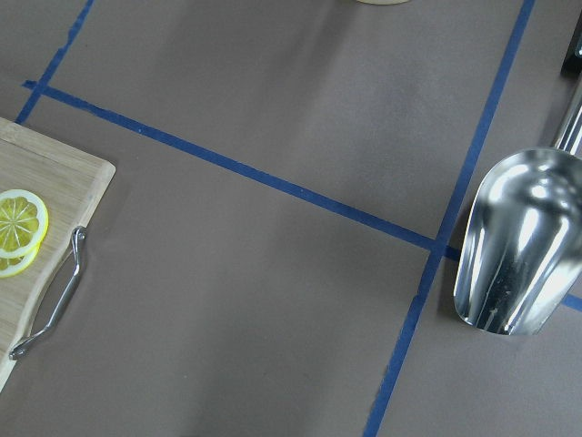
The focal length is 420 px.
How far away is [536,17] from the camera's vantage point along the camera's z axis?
1.296ft

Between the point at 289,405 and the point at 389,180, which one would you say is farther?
the point at 389,180

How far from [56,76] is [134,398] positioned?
30.7 centimetres

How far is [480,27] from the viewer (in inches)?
15.57

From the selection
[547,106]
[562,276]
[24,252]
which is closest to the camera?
[562,276]

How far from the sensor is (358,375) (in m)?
0.335

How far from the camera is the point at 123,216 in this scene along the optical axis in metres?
0.373

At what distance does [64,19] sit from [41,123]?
112 mm

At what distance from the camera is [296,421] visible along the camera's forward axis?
330mm

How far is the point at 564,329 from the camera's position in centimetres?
33.5

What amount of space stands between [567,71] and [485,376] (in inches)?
11.06

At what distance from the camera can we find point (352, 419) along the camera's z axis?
0.328 metres

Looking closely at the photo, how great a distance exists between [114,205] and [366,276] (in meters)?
0.230

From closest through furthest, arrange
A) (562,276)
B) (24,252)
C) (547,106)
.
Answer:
(562,276) < (24,252) < (547,106)

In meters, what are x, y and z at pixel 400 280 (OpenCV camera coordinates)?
(0.090, 0.053, 0.349)

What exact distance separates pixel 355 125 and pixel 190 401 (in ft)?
0.895

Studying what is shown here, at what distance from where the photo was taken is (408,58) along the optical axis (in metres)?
0.392

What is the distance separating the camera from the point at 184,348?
346mm

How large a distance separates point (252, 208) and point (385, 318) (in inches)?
5.72

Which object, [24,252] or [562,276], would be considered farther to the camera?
[24,252]

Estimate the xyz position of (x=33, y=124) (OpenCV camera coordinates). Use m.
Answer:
(-0.245, -0.088, 0.397)

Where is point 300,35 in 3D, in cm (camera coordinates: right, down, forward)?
(0.8, -17.3, 40.3)
